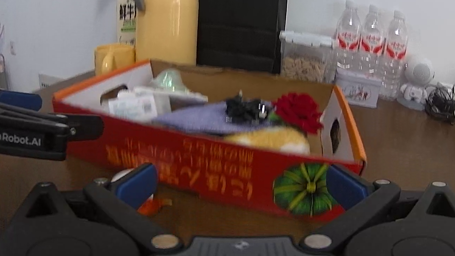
Input: Give me the width of the red flower @ x=295, y=109, please. Answer in inches.
Output: 2.0 inches.
Input: When you look at this photo, can you tell me which of the two, the red flower @ x=295, y=109 or the red cardboard box, is positioned farther away from the camera that took it?
Output: The red flower.
Input: how far between the red flower @ x=295, y=109 and the red cardboard box @ x=223, y=172
Answer in inches.
Output: 3.8 inches.
